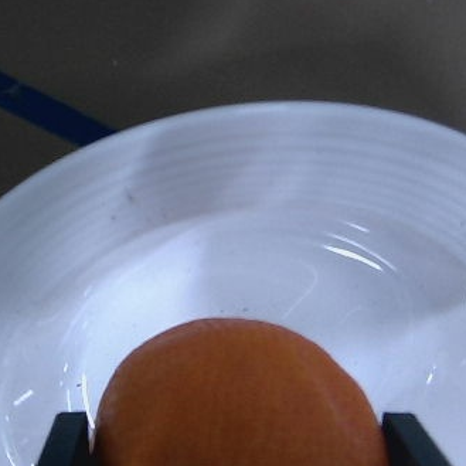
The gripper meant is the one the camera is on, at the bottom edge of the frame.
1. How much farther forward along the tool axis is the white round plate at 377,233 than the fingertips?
3.6 cm
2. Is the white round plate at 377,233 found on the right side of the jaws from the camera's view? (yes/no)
yes
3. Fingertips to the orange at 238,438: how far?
3.8 cm
